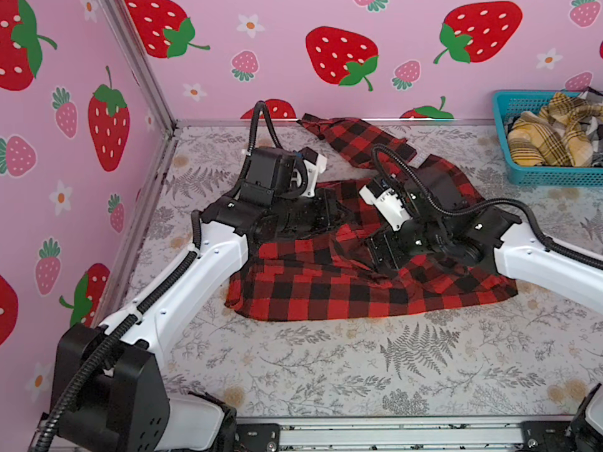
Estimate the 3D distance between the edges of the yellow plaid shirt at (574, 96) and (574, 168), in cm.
21.5
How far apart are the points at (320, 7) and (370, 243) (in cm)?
57.3
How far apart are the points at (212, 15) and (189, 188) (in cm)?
40.7
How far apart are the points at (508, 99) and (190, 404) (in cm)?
97.5
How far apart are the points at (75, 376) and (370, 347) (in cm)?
56.7
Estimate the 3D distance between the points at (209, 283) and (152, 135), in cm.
82.4
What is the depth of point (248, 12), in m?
1.026
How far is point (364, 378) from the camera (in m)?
0.829
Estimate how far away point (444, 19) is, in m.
1.045
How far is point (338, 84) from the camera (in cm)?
118.2
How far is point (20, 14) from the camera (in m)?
0.730
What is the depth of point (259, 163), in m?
0.635
